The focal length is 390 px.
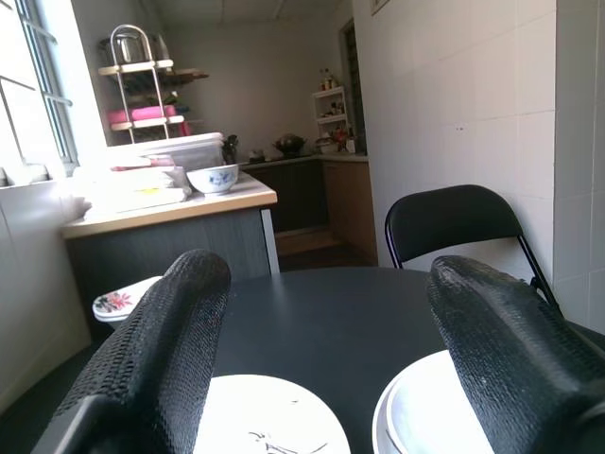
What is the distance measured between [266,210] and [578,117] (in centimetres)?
86.0

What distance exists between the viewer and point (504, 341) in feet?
0.226

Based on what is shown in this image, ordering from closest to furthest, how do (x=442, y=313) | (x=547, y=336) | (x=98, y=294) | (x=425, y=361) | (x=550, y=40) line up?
(x=547, y=336)
(x=442, y=313)
(x=425, y=361)
(x=98, y=294)
(x=550, y=40)

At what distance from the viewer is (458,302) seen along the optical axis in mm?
87

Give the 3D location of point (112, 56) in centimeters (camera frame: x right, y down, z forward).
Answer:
(-56.8, -48.8, 110.3)

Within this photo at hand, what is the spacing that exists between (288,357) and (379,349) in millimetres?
111

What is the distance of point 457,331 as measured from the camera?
0.283 ft

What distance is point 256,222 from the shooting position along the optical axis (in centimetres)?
82.3

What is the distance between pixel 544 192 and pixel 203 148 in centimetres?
93.7

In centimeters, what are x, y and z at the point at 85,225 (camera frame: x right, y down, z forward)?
(-44.1, 0.2, 75.5)

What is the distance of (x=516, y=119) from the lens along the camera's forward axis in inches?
43.94

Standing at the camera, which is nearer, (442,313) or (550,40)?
(442,313)

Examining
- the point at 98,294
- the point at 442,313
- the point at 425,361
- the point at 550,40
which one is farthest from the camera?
the point at 550,40

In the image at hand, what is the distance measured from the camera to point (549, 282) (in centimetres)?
109.7

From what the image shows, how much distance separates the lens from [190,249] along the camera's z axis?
80.8 centimetres

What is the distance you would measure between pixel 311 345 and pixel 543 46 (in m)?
0.997

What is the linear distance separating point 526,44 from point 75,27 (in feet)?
3.966

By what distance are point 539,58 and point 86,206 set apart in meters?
1.181

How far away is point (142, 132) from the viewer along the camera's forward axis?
114.4 centimetres

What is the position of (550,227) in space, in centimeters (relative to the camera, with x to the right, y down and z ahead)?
(67.6, 0.8, 106.5)

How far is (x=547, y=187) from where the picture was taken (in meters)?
1.056

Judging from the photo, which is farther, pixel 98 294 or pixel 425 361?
pixel 98 294

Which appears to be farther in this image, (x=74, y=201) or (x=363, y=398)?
(x=74, y=201)
